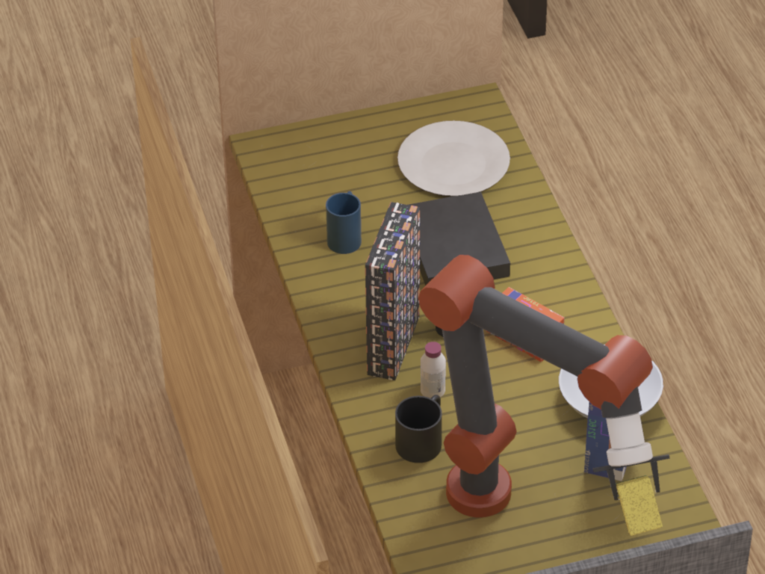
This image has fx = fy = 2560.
How far back from the lens is the box seen at (459,235)? Answer in m. Close to 5.05 m.
How far is the spot at pixel (426,309) from the bottle seen at (432,371)? Answer in m. My estimate is 0.45 m.
At what distance from the camera does the bottle seen at (432,371) appear? Answer in m. Roughly 4.74 m.
Determine the distance from the spot at pixel (536,358) to the spot at pixel (491,424). Answer in m. That's roughly 0.42 m.
At what distance from the camera does the mug seen at (344,223) appear? Answer in m. It's 5.01 m away.
between the spot at pixel (194,178) and the spot at pixel (217,421) which is further from camera the spot at pixel (194,178)
the camera and the spot at pixel (549,164) more than 10 m apart? no
What depth would a depth sensor at the camera report for the spot at pixel (491,424)? Answer in m. The camera is 4.46 m from the spot at pixel (491,424).
